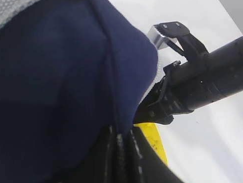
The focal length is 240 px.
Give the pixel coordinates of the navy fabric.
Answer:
(47,68)

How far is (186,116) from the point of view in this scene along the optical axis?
0.47 meters

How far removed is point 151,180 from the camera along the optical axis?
7.5cm

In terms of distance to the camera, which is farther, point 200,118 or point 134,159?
point 200,118

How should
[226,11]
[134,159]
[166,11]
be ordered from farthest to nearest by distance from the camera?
[226,11], [166,11], [134,159]

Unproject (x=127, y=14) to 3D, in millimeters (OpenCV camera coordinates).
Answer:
(13, -158, 495)

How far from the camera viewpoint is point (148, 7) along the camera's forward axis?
0.54 meters

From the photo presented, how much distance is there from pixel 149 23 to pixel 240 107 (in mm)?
280

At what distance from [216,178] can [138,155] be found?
41.4cm

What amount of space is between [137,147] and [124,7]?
17.66 inches

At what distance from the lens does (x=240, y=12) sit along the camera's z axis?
0.76m

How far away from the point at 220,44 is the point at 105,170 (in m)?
0.62

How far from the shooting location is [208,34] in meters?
0.62

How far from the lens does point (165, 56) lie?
0.50 m

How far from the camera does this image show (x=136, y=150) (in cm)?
9.3

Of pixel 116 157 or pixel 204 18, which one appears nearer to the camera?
pixel 116 157

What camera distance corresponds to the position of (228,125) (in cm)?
52.2

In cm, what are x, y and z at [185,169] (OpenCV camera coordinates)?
(10.7, 13.0, 42.1)
